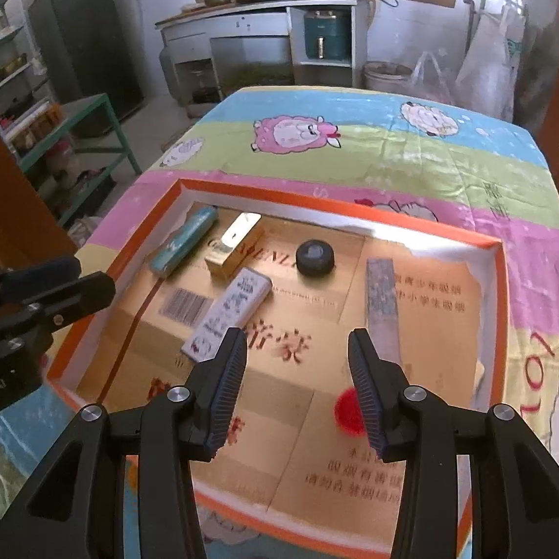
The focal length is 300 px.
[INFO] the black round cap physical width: 2.9 cm
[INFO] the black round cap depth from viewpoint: 22.8 cm
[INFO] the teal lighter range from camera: 26.4 cm
